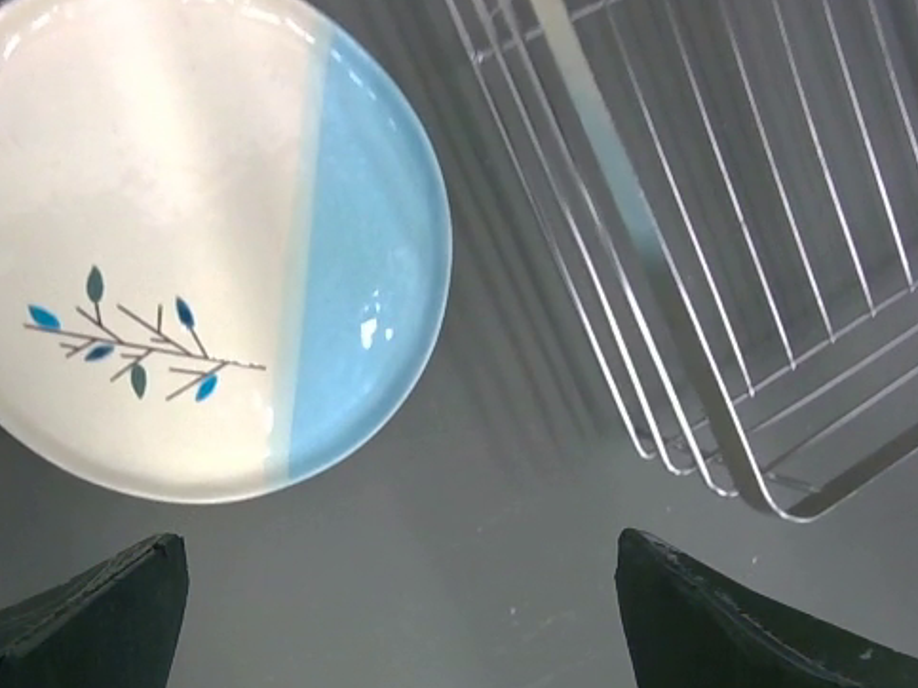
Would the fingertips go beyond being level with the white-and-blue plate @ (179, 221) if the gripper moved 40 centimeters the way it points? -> Yes
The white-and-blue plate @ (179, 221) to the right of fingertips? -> No
